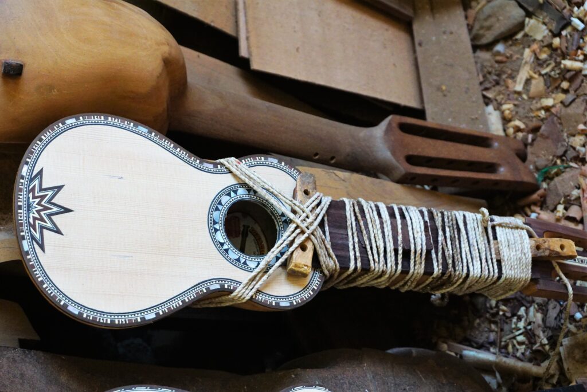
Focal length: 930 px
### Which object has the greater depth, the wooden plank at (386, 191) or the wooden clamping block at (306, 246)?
the wooden plank

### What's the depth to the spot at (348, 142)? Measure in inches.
37.5 inches

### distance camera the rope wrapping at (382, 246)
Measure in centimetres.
80.2 centimetres

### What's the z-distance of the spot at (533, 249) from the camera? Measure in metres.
0.859 metres

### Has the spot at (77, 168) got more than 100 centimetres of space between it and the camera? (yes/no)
no

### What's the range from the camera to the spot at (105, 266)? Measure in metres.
0.711 metres

